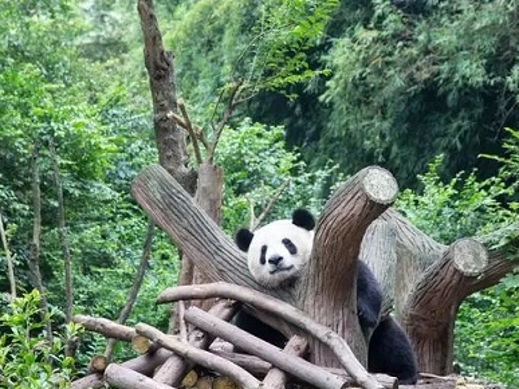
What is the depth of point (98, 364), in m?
5.81
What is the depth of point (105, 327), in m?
5.86
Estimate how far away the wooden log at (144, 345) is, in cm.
574.6
